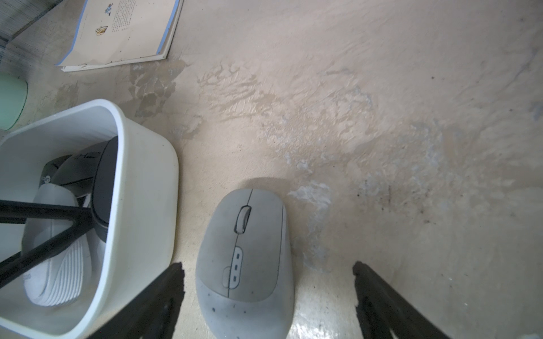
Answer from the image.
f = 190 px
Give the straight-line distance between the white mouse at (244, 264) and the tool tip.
0.030 m
